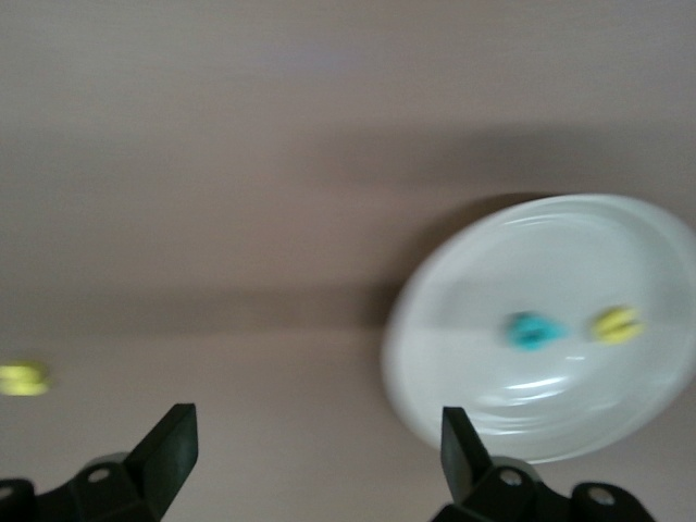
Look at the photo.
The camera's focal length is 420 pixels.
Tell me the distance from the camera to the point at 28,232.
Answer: About 24.8 centimeters.
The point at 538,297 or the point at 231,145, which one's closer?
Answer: The point at 231,145.
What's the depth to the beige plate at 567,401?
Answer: About 30.0 centimeters.
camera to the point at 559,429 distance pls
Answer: About 30.3 centimeters.
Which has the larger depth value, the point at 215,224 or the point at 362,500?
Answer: The point at 362,500.
